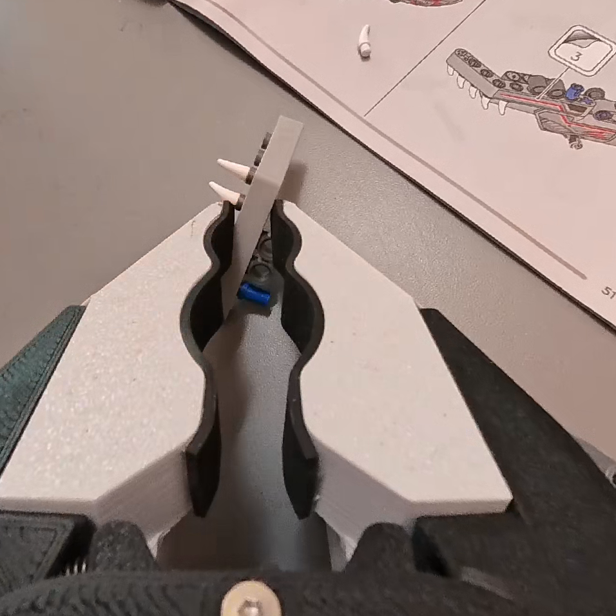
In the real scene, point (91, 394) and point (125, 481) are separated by 1.6 cm, point to point.
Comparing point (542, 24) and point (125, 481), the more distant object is point (542, 24).
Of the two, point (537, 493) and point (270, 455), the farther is point (270, 455).
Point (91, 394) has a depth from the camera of 7.6 cm.
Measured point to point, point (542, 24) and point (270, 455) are 16.5 cm apart.
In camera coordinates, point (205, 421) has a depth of 7.4 cm.
